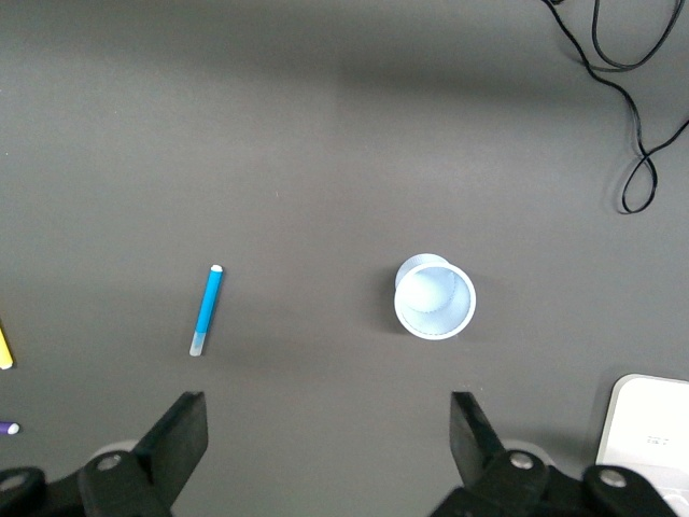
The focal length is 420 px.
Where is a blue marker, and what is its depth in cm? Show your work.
Location: (216, 269)
Opposite edges: (193, 356), (218, 265)
Apparent span = √((218 − 193)² + (356 − 265)²) = 94 px
Real span ≈ 13.7 cm
Distance = focal length × real span ÷ apparent span = 420 × 13.7 ÷ 94 = 61.2 cm
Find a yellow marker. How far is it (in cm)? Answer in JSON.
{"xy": [5, 360], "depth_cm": 60.3}
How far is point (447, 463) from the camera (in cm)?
59.6
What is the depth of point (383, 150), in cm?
53.6
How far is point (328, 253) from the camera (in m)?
0.559
